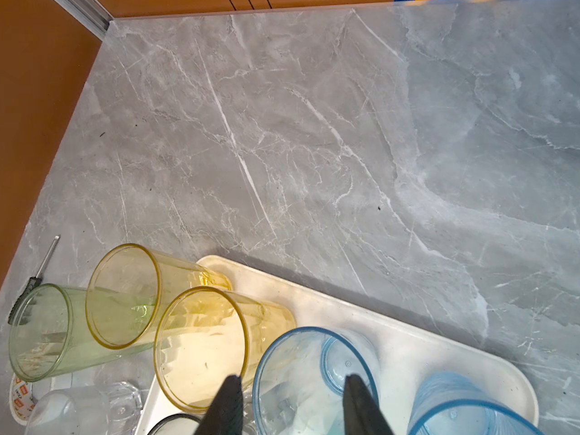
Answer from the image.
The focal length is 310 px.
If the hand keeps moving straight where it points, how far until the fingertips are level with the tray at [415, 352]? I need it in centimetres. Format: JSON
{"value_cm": 14.9}

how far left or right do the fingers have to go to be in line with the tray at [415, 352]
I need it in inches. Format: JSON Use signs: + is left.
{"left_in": -4.7}

